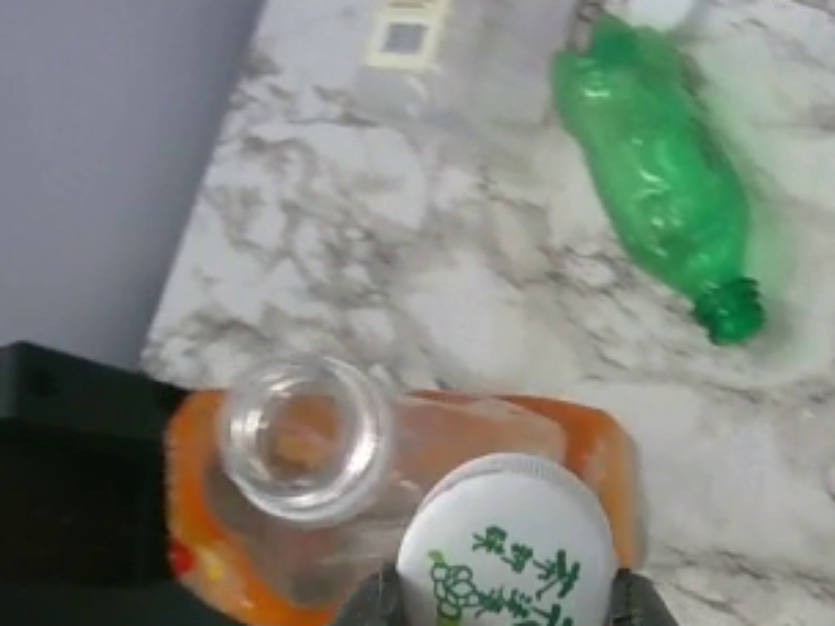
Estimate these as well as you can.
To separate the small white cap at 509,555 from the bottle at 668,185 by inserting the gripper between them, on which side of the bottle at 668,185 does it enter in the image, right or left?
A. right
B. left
B.
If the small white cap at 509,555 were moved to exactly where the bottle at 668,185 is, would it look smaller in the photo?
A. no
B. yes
B.
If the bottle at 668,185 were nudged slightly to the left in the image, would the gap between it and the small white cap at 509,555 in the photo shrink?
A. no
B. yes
B.
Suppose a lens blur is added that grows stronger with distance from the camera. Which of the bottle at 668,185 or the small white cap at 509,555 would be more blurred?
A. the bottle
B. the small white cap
A.
